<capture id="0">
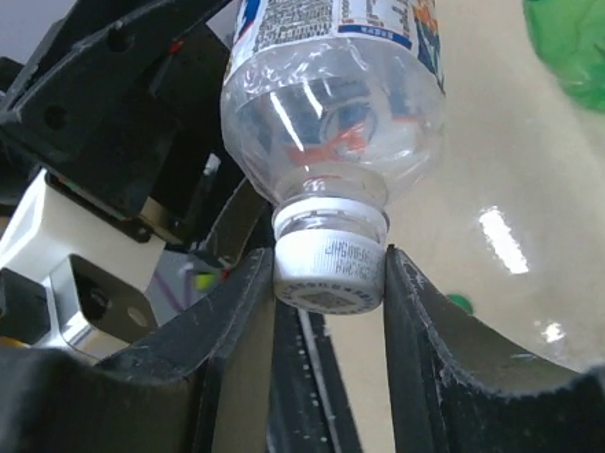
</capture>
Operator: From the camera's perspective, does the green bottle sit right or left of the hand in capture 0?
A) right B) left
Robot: A) right
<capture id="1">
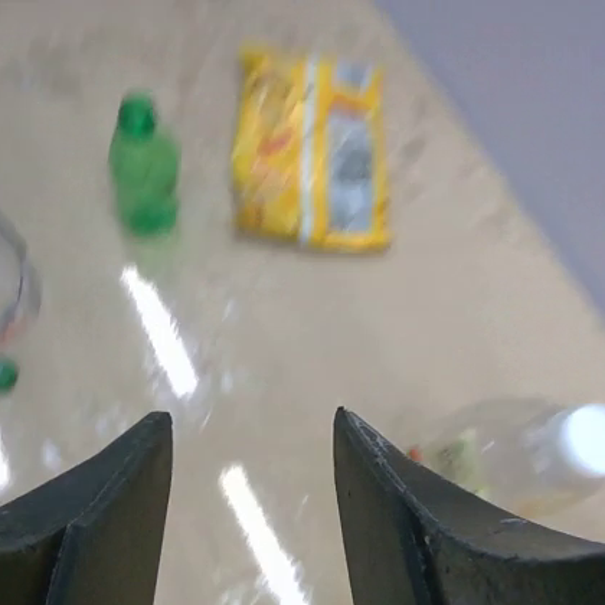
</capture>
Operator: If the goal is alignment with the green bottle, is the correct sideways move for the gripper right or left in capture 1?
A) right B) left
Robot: B) left
